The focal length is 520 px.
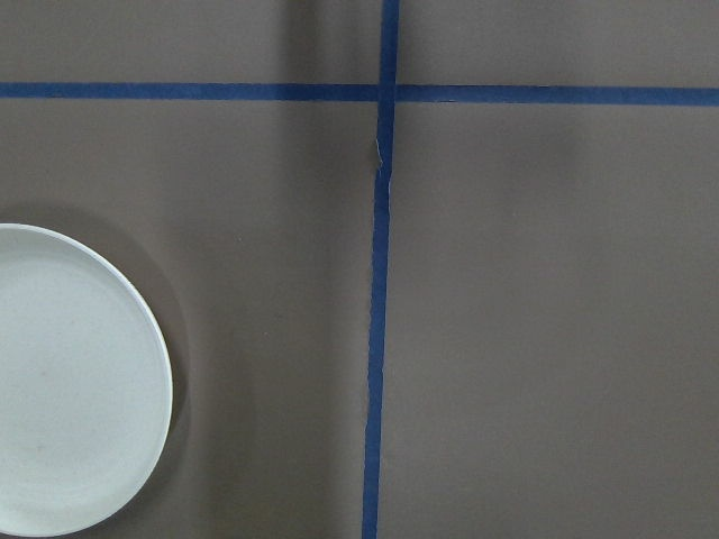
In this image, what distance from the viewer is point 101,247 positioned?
343 mm

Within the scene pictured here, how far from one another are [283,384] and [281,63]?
202 millimetres

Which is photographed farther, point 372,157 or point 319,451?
point 319,451

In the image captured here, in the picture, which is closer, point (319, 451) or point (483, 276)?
point (483, 276)

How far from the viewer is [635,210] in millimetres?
307

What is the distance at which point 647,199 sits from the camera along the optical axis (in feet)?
1.004

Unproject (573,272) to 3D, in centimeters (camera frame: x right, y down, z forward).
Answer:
(12.8, 0.3, 31.4)

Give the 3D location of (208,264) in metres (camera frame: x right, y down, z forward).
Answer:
(-0.098, -0.002, 0.335)

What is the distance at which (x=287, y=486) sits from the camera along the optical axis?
0.345m

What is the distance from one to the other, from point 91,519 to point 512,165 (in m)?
0.352

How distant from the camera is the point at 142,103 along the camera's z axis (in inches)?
12.89

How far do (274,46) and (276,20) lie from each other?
0.050 ft

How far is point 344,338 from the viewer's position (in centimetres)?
33.1

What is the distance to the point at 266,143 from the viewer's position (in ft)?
1.058

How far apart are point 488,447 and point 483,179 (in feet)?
0.554

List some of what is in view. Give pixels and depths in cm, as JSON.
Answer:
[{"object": "cream-white plate", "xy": [67, 382], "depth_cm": 35.0}]

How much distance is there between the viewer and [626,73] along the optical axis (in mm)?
300
